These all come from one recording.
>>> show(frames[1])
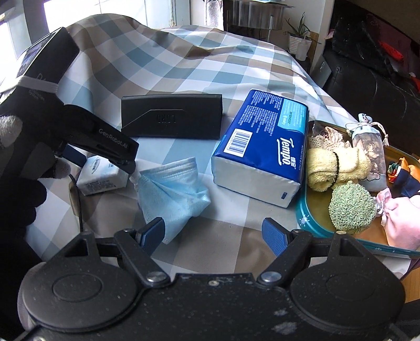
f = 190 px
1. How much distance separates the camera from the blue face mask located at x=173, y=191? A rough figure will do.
20 cm
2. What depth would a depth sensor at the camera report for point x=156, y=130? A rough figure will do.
29 cm
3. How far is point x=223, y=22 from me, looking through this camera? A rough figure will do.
74 cm
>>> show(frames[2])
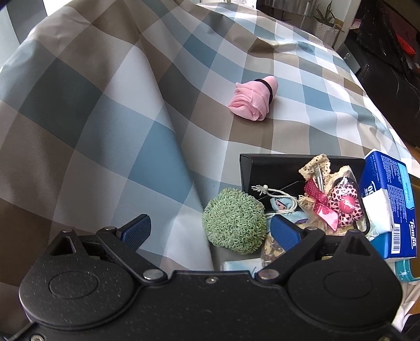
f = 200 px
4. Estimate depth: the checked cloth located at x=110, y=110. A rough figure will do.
16 cm
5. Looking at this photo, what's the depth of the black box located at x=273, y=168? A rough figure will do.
19 cm
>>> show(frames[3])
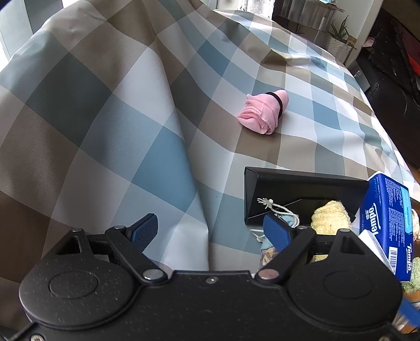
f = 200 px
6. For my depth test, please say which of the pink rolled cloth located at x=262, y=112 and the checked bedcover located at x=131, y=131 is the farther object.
the pink rolled cloth
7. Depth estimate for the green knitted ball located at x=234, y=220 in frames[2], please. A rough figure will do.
16 cm
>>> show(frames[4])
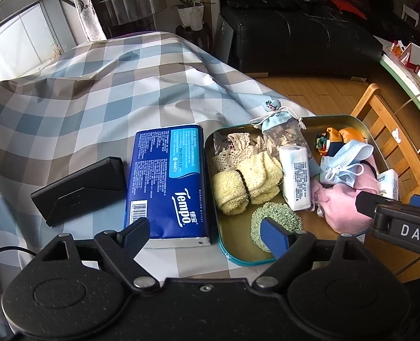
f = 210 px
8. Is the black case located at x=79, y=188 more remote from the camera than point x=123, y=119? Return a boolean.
false
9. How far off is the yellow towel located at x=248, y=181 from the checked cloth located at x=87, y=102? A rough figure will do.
42 cm
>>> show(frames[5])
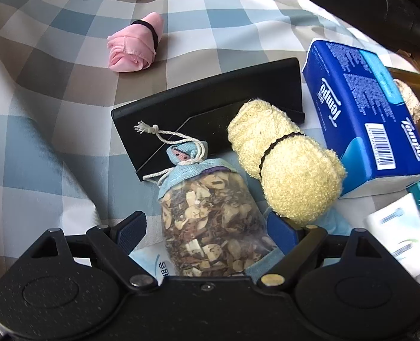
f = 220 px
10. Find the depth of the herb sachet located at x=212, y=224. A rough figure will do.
12 cm
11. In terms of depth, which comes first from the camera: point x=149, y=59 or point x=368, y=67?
point x=368, y=67
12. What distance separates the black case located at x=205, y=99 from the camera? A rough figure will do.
16 cm
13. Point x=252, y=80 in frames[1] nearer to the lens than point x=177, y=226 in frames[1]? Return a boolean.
false
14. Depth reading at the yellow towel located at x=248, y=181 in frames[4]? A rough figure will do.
24 cm
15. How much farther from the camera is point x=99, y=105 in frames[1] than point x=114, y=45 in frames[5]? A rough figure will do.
11 cm
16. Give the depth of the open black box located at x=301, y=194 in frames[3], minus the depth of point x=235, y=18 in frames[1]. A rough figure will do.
-52 cm
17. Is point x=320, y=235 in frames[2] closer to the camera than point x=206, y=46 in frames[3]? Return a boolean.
true
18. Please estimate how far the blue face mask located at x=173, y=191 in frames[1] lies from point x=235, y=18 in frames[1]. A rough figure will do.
93 cm
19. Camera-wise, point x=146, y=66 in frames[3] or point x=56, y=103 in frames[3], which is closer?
point x=56, y=103 in frames[3]
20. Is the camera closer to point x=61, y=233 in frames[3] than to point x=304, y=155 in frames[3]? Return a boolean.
true
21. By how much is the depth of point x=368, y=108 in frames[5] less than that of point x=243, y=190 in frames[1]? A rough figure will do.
8 cm
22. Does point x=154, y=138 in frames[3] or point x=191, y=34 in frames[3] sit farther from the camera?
point x=191, y=34 in frames[3]
